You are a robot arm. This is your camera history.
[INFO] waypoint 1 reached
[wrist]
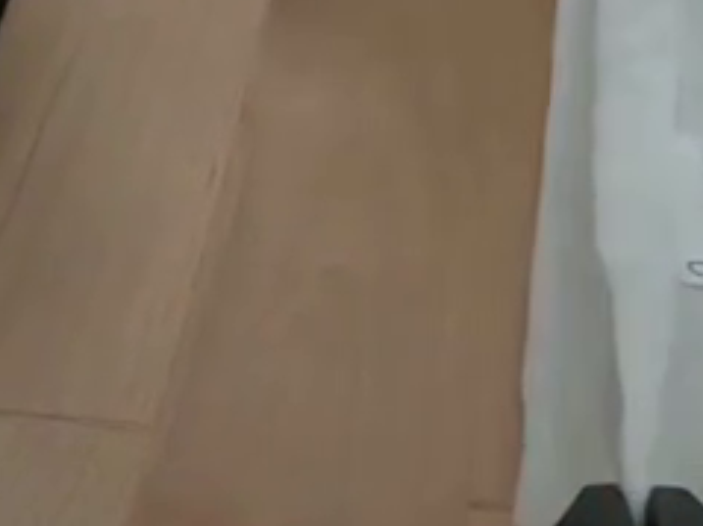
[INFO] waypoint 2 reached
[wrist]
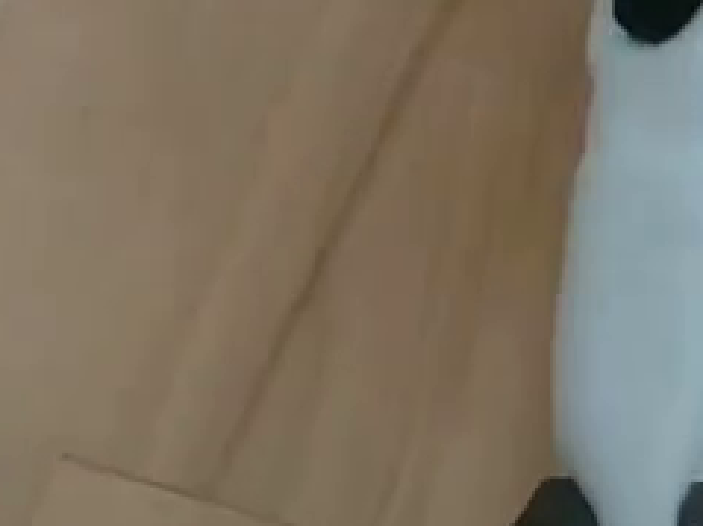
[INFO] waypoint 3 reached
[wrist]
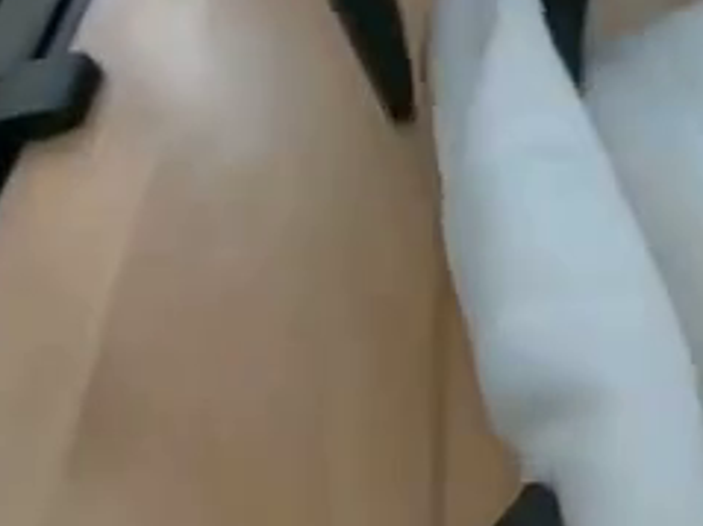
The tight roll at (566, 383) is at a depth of 9.7 cm.
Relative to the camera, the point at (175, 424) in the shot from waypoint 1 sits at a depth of 14.3 cm.
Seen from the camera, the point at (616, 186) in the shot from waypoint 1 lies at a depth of 14.3 cm.
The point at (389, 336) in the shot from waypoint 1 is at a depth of 14.5 cm.
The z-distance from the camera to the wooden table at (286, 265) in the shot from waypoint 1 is 15.2 cm.
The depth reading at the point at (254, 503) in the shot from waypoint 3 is 13.6 cm.
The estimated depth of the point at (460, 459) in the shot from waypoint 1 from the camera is 13.5 cm.
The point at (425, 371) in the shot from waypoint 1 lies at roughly 14.1 cm from the camera.
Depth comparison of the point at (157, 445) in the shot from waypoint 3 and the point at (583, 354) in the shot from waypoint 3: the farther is the point at (157, 445) in the shot from waypoint 3.
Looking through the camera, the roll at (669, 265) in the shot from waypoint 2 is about 11.4 cm away.
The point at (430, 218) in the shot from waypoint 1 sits 15.3 cm from the camera.
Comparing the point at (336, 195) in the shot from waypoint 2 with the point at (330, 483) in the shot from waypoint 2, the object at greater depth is the point at (336, 195) in the shot from waypoint 2.
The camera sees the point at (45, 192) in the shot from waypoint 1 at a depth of 16.4 cm.
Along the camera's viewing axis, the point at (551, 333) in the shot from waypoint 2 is 13.1 cm out.
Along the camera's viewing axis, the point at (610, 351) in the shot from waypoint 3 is 9.8 cm out.
